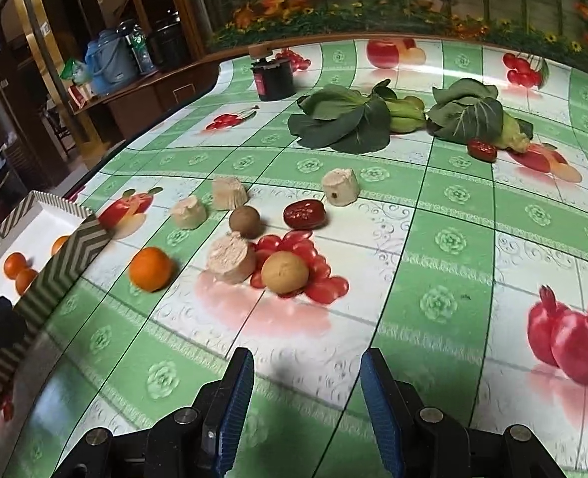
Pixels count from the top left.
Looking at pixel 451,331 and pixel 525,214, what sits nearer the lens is pixel 451,331.
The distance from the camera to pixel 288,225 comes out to 204 millimeters.
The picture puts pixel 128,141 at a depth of 435 millimeters.
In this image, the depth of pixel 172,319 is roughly 175 millimeters.
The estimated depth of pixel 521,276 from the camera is 147 millimeters.
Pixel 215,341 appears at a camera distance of 159 millimeters.
